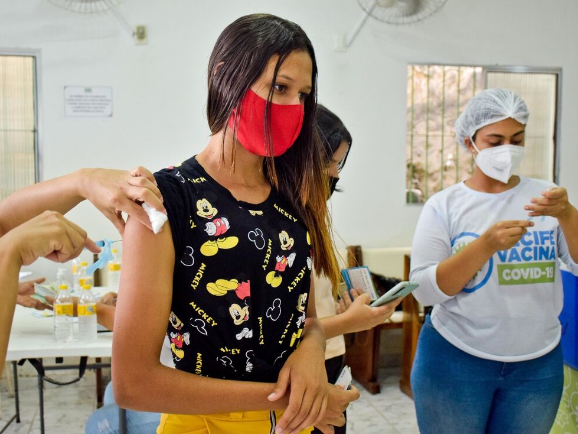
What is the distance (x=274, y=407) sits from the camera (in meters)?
0.99

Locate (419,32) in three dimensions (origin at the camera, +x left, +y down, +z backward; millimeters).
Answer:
(-1095, -1550, -4396)

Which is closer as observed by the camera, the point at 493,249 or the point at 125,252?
the point at 125,252

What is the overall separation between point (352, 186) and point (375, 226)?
39 cm

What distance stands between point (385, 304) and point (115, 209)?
0.88m

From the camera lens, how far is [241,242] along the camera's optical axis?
3.21ft

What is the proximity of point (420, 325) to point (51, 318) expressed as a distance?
7.36ft

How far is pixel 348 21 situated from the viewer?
14.1 feet

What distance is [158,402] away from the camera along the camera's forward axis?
922 mm

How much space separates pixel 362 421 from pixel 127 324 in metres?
2.70

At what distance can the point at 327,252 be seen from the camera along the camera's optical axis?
1188mm

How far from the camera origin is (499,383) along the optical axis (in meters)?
1.57

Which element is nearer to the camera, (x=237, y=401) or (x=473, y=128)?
(x=237, y=401)

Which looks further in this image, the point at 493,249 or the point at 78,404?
the point at 78,404

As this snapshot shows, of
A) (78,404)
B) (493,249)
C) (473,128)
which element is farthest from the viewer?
(78,404)

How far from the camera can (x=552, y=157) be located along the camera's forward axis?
4.75 m

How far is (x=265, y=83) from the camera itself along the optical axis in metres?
1.02

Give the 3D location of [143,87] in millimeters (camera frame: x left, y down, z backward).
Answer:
(1143, -1015, -4084)

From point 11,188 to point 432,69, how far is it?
140 inches

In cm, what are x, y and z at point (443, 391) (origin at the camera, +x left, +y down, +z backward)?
(-47, 54, -161)

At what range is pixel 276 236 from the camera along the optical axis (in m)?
1.04

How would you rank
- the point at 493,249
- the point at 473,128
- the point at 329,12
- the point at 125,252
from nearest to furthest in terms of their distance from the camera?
the point at 125,252 < the point at 493,249 < the point at 473,128 < the point at 329,12

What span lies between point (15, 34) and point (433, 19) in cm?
332
